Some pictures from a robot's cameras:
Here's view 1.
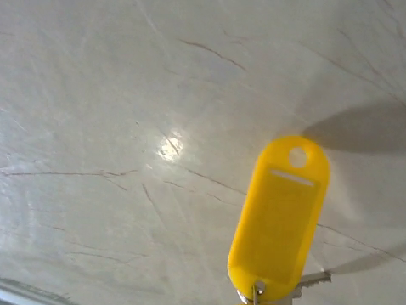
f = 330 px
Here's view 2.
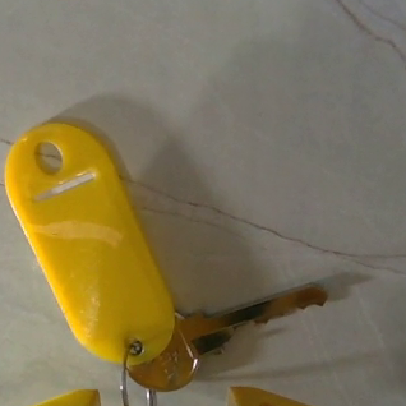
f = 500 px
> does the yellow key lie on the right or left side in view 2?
left
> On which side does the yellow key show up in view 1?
right
